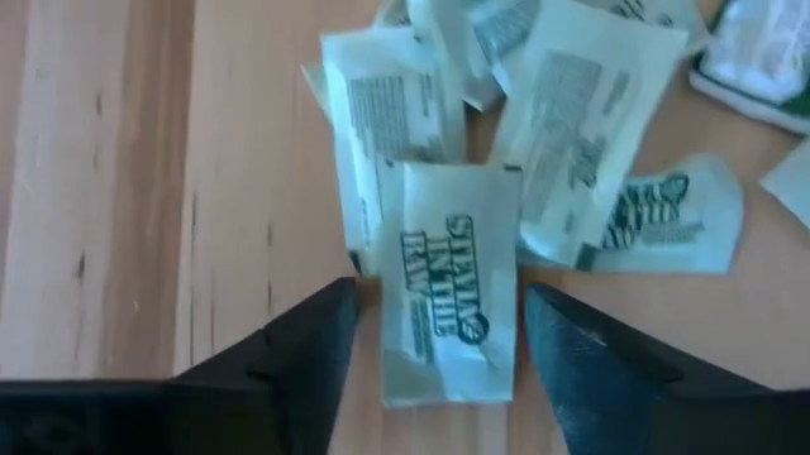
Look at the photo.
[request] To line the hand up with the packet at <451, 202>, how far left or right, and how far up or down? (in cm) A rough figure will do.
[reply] It needs 0 cm right and 3 cm up.
